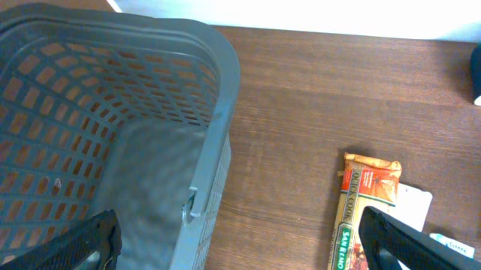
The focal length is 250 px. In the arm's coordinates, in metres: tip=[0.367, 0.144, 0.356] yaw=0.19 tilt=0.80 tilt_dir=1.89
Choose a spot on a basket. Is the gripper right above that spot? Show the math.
Basket: at (119, 81)
Where the gripper would land: (265, 220)
Offset right in the picture ≈ -0.213 m
Offset up in the picture ≈ 0.197 m
Picture right, in the arm's axes = (cos(yaw), sin(yaw)) = (cos(0.19), sin(0.19)) = (0.982, 0.189)
Picture up, in the arm's axes = (-sin(yaw), cos(yaw)) = (-0.189, 0.982)
Move = offset right · picture right + offset up · picture up = -0.213 · (0.982, 0.189) + 0.197 · (-0.189, 0.982) = (-0.246, 0.153) m
New position = tip + move = (0.367, 0.144) + (-0.246, 0.153) = (0.121, 0.297) m
Distance to move = √((-0.246)² + 0.153²) = 0.290 m
Lined up (within 0.02 m)? 0.290 ≥ 0.02, so no
